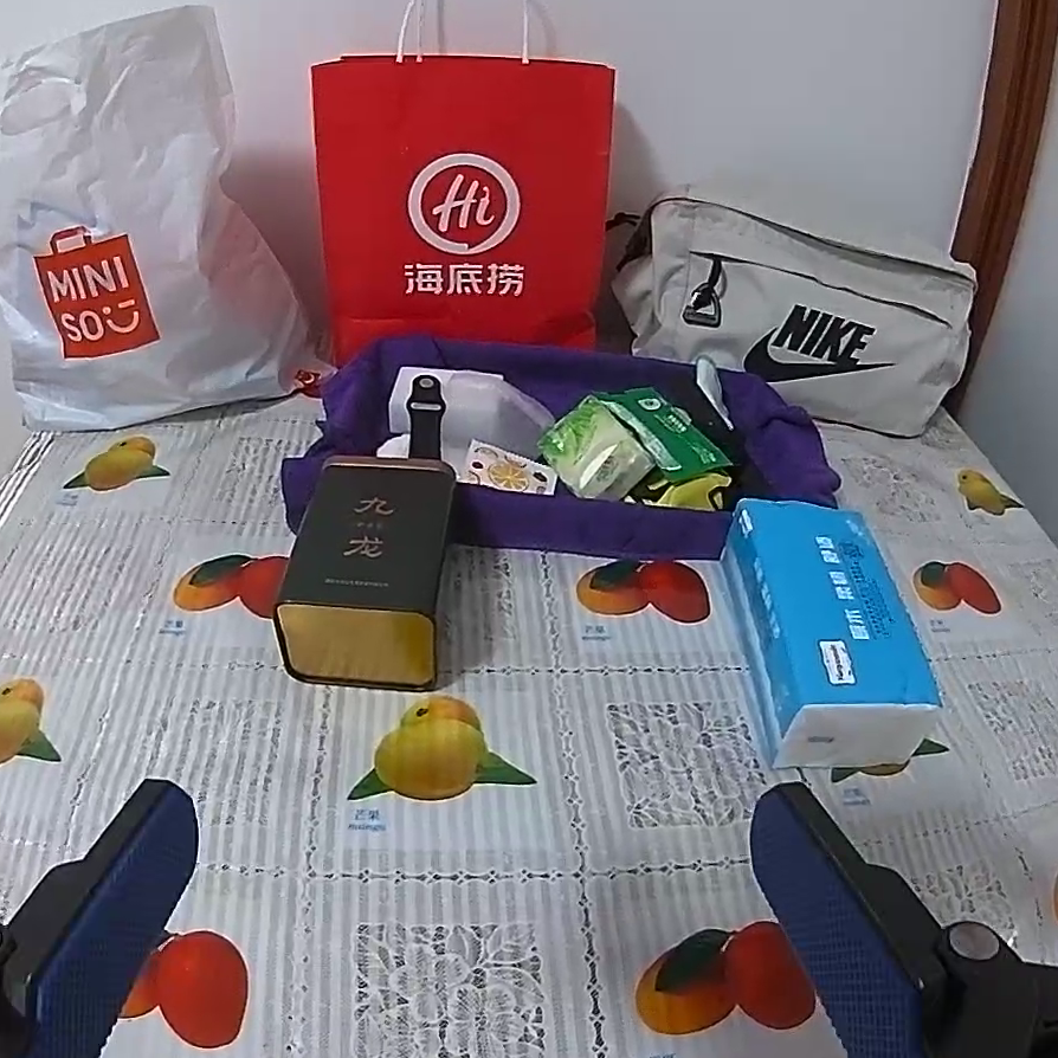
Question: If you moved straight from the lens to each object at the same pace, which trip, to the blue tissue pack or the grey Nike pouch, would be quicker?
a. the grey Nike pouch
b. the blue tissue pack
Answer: b.

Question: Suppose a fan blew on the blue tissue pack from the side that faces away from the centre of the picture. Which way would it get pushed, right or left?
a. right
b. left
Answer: b.

